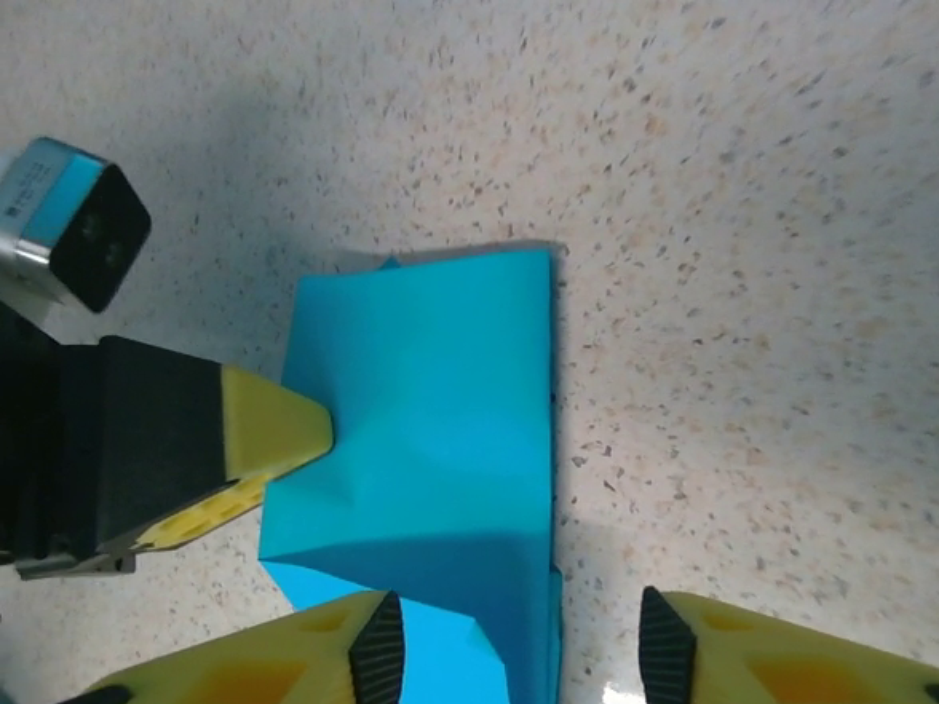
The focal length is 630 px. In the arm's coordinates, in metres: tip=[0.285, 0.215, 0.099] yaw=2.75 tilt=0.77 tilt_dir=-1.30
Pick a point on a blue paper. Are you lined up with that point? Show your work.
Blue paper: pixel (423, 358)
Where the gripper would land, going straight down: (692, 549)
Gap right in the image ≈ -0.081 m
Gap up in the image ≈ 0.058 m
Image right, in the arm's axes = (cos(yaw), sin(yaw)) = (cos(2.75), sin(2.75)) = (-0.924, 0.382)
Image up, in the arm's axes = (-sin(yaw), cos(yaw)) = (-0.382, -0.924)
Move = gap right · image right + gap up · image up = -0.081 · (-0.924, 0.382) + 0.058 · (-0.382, -0.924) = (0.053, -0.085) m
New position = tip + move = (0.285, 0.215) + (0.053, -0.085) = (0.338, 0.130) m
Length of the move = √(0.053² + (-0.085)²) = 0.100 m
Lined up (within 0.02 m)? 0.100 ≥ 0.02, so no
